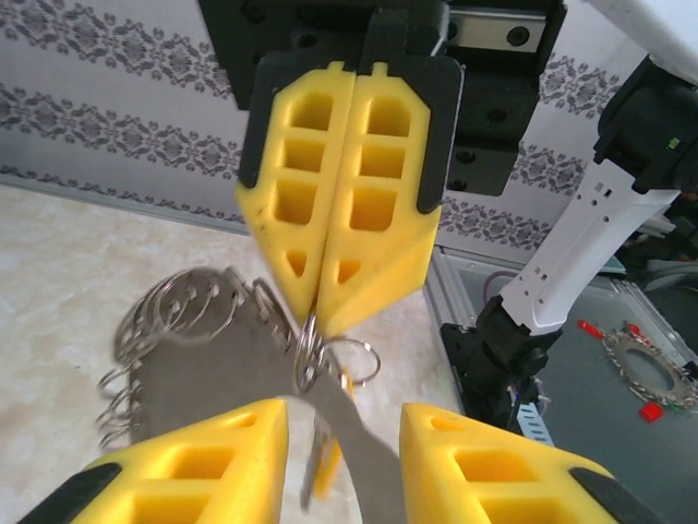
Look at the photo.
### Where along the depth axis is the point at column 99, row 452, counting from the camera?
Depth: 38.5cm.

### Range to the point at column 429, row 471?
I'd estimate 6.7cm.

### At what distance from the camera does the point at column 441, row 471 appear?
Its depth is about 6.4cm.

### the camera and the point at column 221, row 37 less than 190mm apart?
Yes.

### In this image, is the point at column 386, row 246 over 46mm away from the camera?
Yes.

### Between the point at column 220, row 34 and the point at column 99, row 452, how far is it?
roughly 39.7cm

